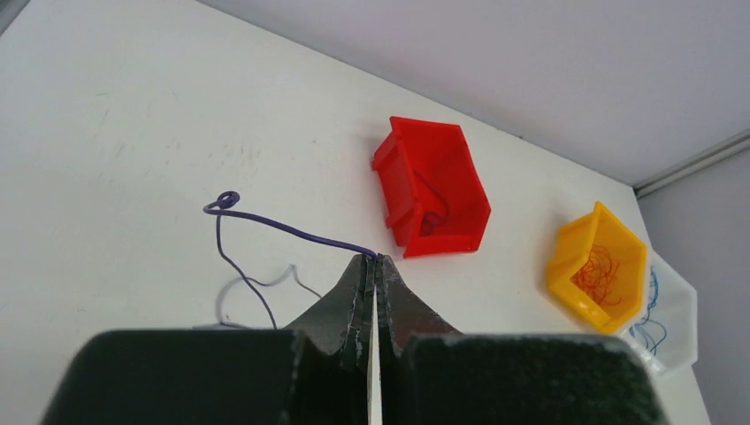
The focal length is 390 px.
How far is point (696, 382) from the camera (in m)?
0.67
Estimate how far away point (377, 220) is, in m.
0.52
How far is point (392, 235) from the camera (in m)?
0.52
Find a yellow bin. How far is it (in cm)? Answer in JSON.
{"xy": [597, 265], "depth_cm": 66.2}
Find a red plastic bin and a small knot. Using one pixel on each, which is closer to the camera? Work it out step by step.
Red plastic bin: pixel (436, 198), depth ≈ 57.8 cm
Small knot: pixel (222, 203), depth ≈ 42.5 cm
Comparison: 42.5 < 57.8
Closer to the camera: small knot
